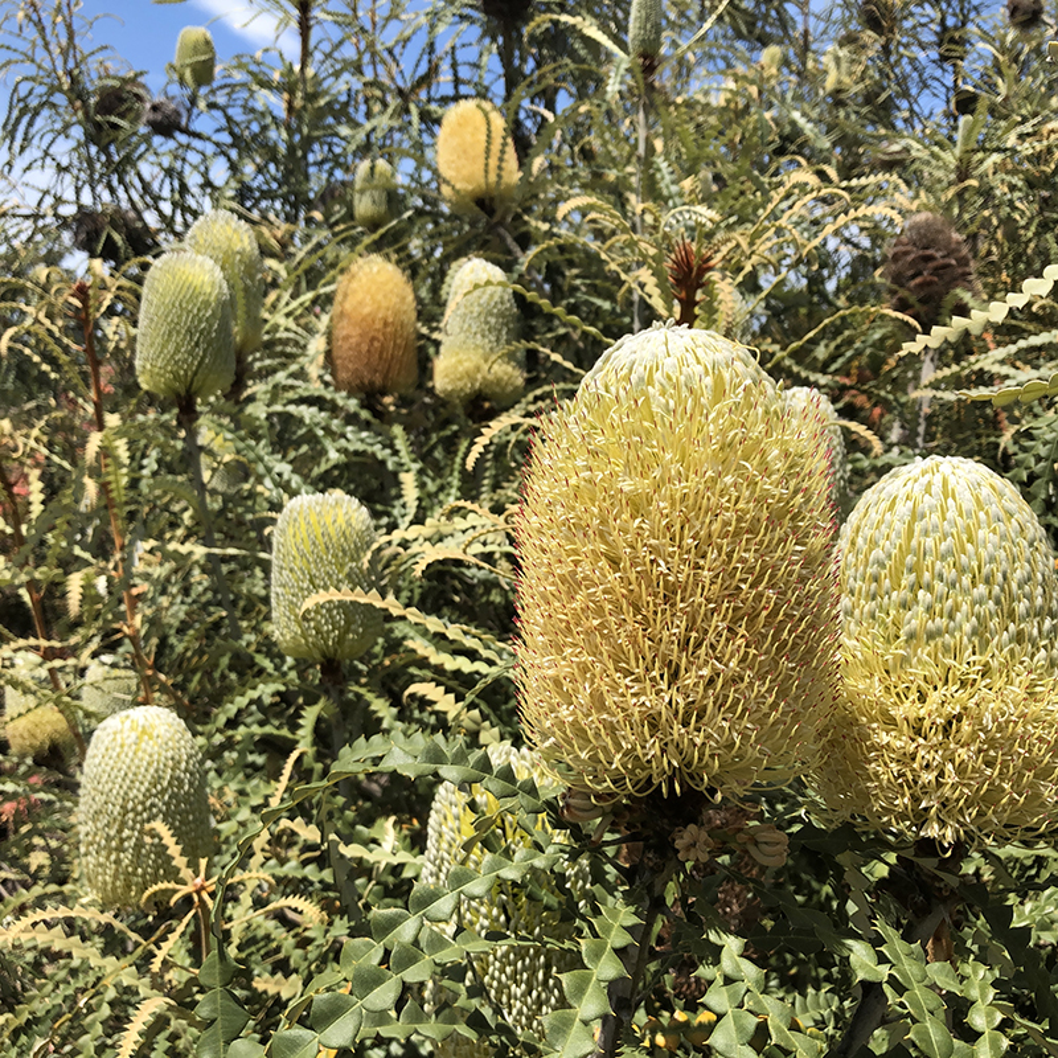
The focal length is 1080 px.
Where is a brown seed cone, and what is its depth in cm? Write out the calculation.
Location: (929, 269)
Edges: (922, 325), (934, 213)
Size in pixels = √((934 - 922)² + (325 - 213)²) = 113 px
Actual size ≈ 9.5 cm
Depth = focal length · actual size / size in pixels = 1080 · 9.5 / 113 = 90.8 cm
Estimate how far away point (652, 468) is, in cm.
45.6
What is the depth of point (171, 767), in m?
0.703
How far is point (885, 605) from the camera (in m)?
0.490
